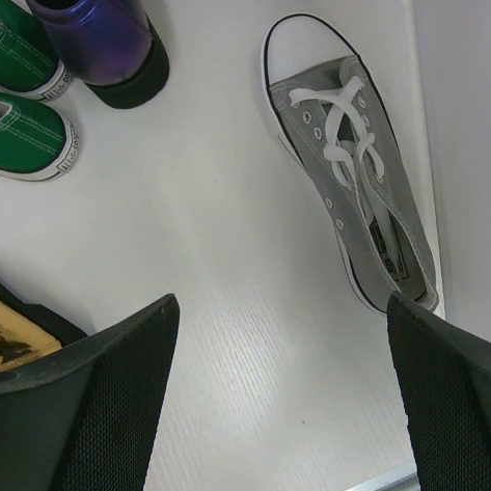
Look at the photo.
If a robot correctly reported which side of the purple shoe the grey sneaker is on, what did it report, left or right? Right.
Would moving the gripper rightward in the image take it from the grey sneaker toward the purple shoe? No.
